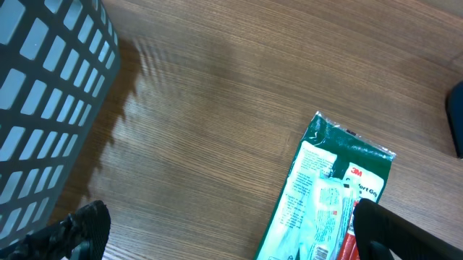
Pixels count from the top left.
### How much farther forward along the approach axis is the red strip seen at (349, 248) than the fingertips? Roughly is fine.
12 cm

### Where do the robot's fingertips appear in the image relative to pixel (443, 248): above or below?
above

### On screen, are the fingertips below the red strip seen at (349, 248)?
no

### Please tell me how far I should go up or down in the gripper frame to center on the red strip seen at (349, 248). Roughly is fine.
18 cm down

